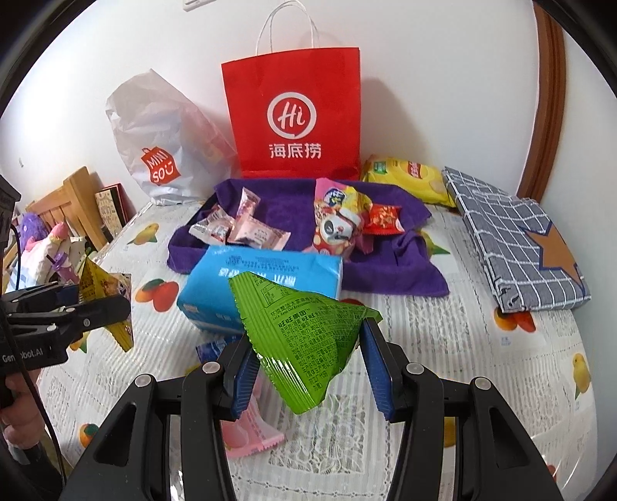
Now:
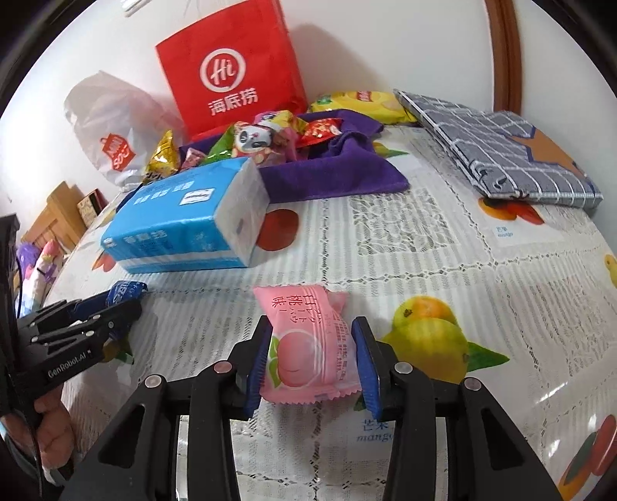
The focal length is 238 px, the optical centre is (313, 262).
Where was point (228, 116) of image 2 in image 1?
[286, 163]
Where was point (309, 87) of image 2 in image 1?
[363, 144]
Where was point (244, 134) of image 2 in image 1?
[329, 224]
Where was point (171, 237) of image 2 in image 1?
hidden
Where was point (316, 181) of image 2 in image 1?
[384, 282]
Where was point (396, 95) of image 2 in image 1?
[444, 179]
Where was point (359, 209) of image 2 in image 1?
[413, 311]
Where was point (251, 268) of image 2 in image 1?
hidden
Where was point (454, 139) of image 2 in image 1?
[488, 251]
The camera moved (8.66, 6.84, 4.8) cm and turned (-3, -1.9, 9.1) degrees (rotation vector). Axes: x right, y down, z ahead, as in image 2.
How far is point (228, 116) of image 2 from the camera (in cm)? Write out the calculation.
In image 1: (286, 163)
Lens distortion: too large to triangulate
Depth ≈ 34.3 cm
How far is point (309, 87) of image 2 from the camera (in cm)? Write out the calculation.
In image 1: (363, 144)
Lens distortion: too large to triangulate
Depth ≈ 39.1 cm
